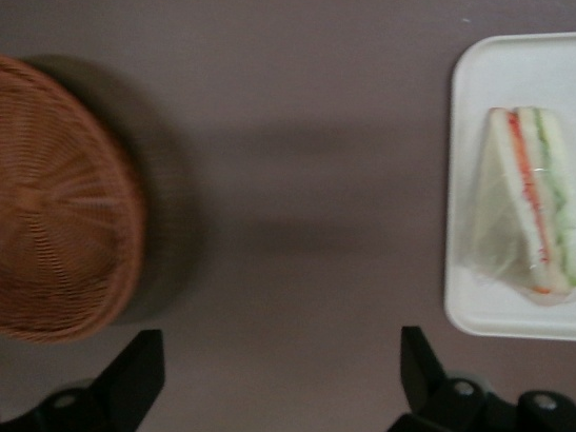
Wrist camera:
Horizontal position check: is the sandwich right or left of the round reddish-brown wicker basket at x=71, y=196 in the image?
right
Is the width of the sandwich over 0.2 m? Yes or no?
no
